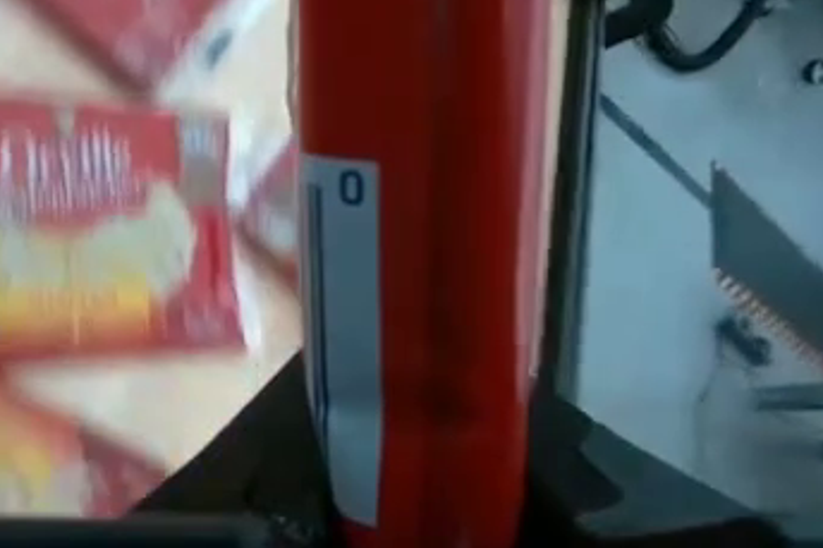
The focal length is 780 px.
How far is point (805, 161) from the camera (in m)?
3.326
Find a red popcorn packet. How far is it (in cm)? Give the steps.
Pixel: (29, 216)
Edges: (37, 99), (37, 357)
Apparent size = 357 - 99 = 258 px
Physical size ≈ 9.7 cm
Depth = focal length · physical size / apparent size = 780 · 9.7 / 258 = 29.3 cm
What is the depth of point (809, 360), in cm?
293.4
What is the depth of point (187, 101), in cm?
36.0
